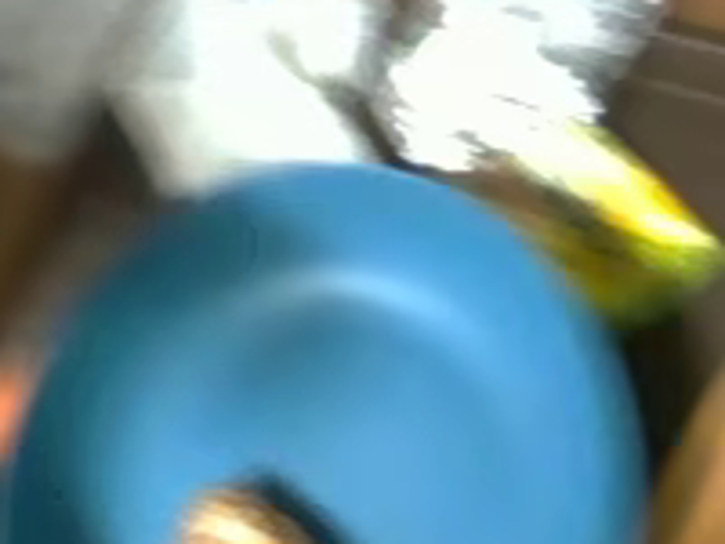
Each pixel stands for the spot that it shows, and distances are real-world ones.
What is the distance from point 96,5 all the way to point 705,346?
26.2cm

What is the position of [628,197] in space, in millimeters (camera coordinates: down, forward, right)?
(-24, 388, 83)

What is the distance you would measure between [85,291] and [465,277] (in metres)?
0.129

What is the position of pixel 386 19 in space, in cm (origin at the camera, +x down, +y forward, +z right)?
(-9.8, 45.6, 0.8)

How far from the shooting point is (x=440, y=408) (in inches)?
15.23

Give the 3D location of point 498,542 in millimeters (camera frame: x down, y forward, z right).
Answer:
(79, 365, 38)

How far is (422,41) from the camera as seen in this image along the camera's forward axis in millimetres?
422

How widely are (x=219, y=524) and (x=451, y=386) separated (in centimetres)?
8.5

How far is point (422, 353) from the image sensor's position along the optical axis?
39.4 cm

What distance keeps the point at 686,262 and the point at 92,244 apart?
0.737 ft

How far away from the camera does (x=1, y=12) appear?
1.382 feet

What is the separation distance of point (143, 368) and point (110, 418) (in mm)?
21

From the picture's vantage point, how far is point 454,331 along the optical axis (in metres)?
0.387

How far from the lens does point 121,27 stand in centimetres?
47.9

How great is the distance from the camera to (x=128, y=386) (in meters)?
0.413

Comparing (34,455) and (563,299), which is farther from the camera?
(34,455)

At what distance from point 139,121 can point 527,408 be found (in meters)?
0.203

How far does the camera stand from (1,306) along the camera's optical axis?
1.546 ft

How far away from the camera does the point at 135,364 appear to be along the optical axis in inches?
16.28
